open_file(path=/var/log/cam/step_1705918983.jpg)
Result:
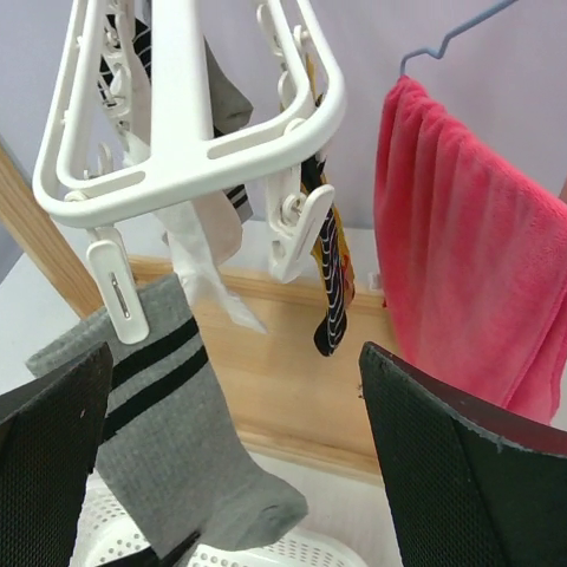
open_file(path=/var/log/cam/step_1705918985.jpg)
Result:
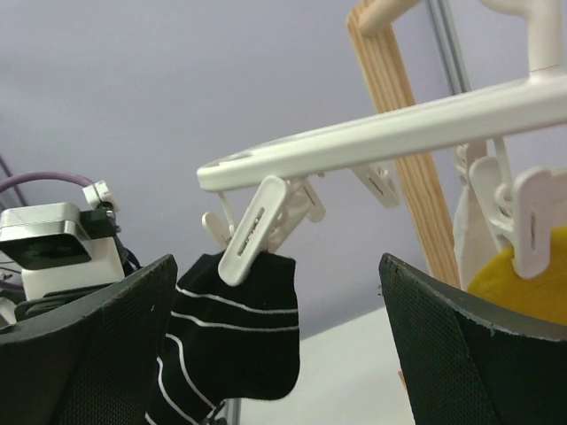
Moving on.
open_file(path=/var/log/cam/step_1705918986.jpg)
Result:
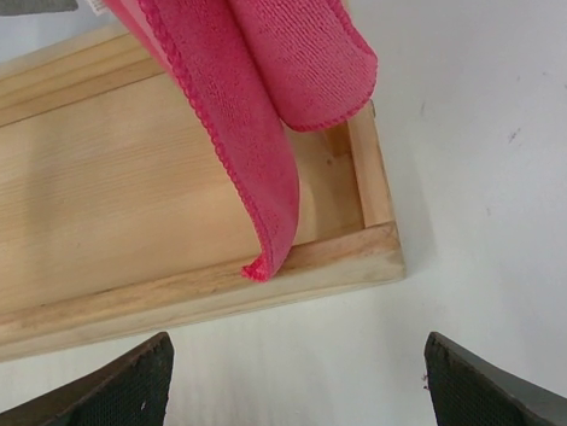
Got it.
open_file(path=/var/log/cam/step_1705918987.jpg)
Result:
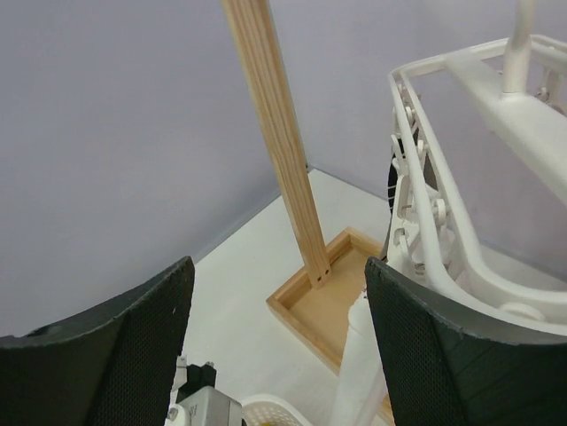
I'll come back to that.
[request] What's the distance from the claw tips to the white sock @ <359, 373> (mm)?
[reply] 120
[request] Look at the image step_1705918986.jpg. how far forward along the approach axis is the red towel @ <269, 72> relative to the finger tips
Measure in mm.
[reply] 87
